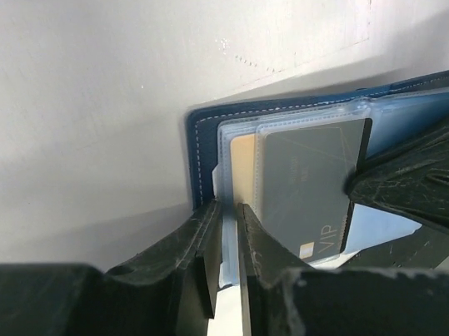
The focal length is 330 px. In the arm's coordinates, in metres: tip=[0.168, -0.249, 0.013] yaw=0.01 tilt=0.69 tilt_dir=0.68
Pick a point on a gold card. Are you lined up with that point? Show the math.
Gold card: pixel (243, 164)
Going straight down, the gripper lands at: (224, 204)
Gap right in the picture ~ 0.008 m
Gap up in the picture ~ 0.019 m
Picture right, in the arm's axes = (cos(yaw), sin(yaw)) = (cos(0.01), sin(0.01)) = (1.000, 0.010)
Picture up, in the arm's axes = (-sin(yaw), cos(yaw)) = (-0.010, 1.000)
Move = gap right * picture right + gap up * picture up = 0.008 * (1.000, 0.010) + 0.019 * (-0.010, 1.000) = (0.008, 0.019) m
New position = tip + move = (0.168, -0.249) + (0.008, 0.019) = (0.176, -0.230) m
Distance to move = sqrt(0.008**2 + 0.019**2) = 0.021 m
Lined up (within 0.02 m)? 0.021 >= 0.02, so no
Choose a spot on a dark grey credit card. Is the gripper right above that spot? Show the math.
Dark grey credit card: pixel (313, 181)
Going straight down, the gripper lands at: (224, 204)
Gap right in the picture ~ 0.044 m
Gap up in the picture ~ 0.005 m
Picture right, in the arm's axes = (cos(yaw), sin(yaw)) = (cos(0.01), sin(0.01)) = (1.000, 0.010)
Picture up, in the arm's axes = (-sin(yaw), cos(yaw)) = (-0.010, 1.000)
Move = gap right * picture right + gap up * picture up = 0.044 * (1.000, 0.010) + 0.005 * (-0.010, 1.000) = (0.044, 0.005) m
New position = tip + move = (0.168, -0.249) + (0.044, 0.005) = (0.212, -0.244) m
Distance to move = sqrt(0.044**2 + 0.005**2) = 0.044 m
Lined up (within 0.02 m)? 0.044 >= 0.02, so no
